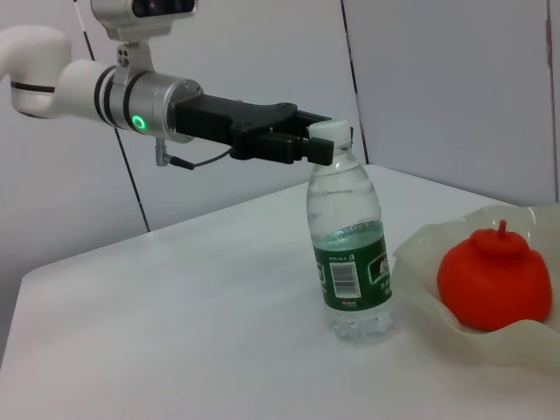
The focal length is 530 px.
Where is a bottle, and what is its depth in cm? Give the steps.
Location: (343, 201)
Edge pixels: (326, 121), (366, 336)
Size in pixels = sqrt((366 - 326)**2 + (336 - 121)**2) = 219 px
Real size ~ 18.4 cm
Distance from the camera = focal length * real size / size in pixels = 530 * 18.4 / 219 = 44.5 cm
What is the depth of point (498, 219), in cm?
50.6
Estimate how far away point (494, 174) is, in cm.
68.2
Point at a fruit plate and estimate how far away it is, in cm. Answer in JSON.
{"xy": [528, 343], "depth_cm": 34.4}
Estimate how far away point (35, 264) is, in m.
0.832
